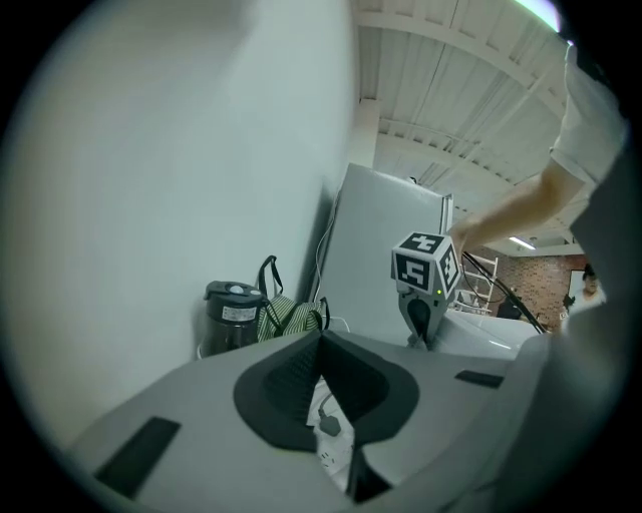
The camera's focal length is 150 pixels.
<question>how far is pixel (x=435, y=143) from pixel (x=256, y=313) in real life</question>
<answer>2.809 m</answer>
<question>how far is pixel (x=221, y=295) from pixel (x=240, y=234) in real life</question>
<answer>0.144 m</answer>
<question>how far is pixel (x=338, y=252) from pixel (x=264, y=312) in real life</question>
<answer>0.375 m</answer>
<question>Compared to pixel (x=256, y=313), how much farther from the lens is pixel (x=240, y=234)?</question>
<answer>0.089 m</answer>
